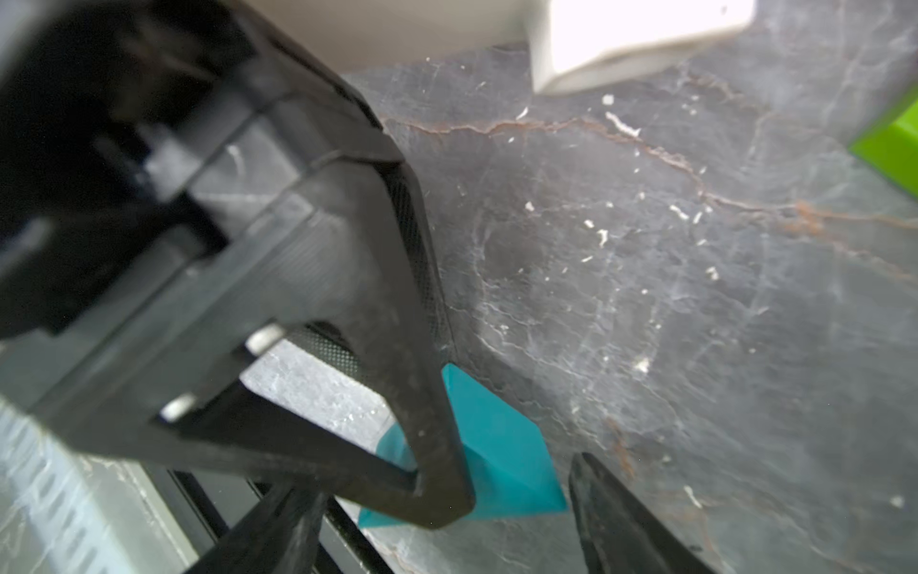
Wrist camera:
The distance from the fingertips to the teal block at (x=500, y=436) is 2 centimeters.
